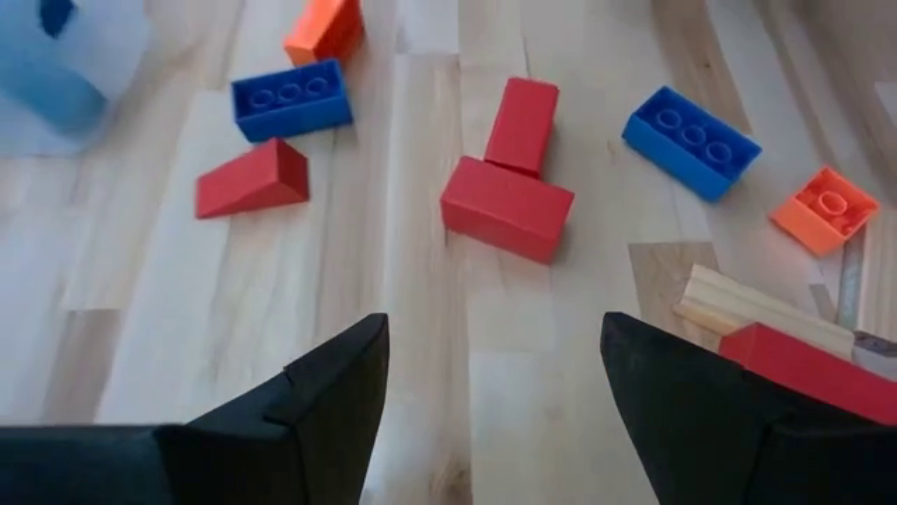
A gripper closing on the red wedge block at (259, 181) needs an opening of about 3 centimeters.
The real width of the blue block at (677, 135) is roughly 4 centimeters.
Based on the photo, the length of the red wedge block at (259, 181) is estimated at 6 centimeters.
The longest measurement of the blue block at (677, 135) is around 6 centimeters.
